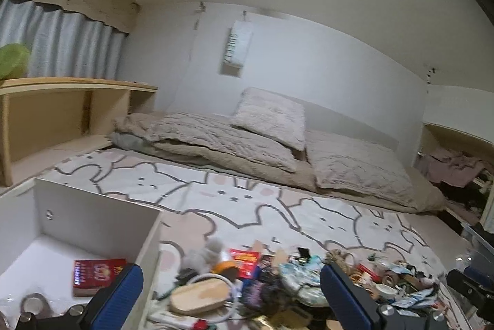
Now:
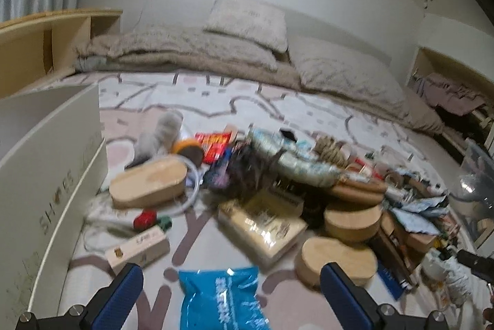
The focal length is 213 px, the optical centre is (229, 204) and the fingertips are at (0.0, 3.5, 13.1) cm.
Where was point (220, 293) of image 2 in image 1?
out of view
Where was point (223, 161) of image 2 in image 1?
[254, 280]
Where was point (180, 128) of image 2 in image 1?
[221, 251]
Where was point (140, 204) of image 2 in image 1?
[193, 312]
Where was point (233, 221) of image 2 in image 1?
out of view
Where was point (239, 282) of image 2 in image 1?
out of view
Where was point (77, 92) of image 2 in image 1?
[154, 220]
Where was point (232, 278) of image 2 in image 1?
out of view
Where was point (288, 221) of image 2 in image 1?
out of view
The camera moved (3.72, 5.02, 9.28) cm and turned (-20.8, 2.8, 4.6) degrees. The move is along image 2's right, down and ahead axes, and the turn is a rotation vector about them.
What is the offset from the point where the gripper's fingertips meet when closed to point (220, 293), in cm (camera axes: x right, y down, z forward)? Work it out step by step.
Same point in image 1: out of view, so can't triangulate
Estimated depth ≈ 15.1 cm
Right of the camera ≈ -0.6 cm
Down from the camera ≈ 6.7 cm
From the fingertips = (right, down, depth) - fingertips = (-0.6, 6.7, 15.1) - (0.0, 3.5, 13.1) = (-0.6, 3.2, 2.0) cm
If I closed now, would that point be between the fingertips? no
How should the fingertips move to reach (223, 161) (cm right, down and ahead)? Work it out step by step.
Same point in image 1: (254, 280)
Lens distortion: too large to triangulate
Estimated depth ≈ 26.3 cm
Right of the camera = (x - centre x) × depth / focal length = (223 - 229) × 26.3 / 213 = -0.7 cm
Down from the camera = (y - centre y) × depth / focal length = (161 - 204) × 26.3 / 213 = -5.3 cm
From the fingertips = (right, down, depth) - fingertips = (-0.7, -5.3, 26.3) - (0.0, 3.5, 13.1) = (-0.7, -8.8, 13.2) cm
If I closed now, would that point be between the fingertips? no
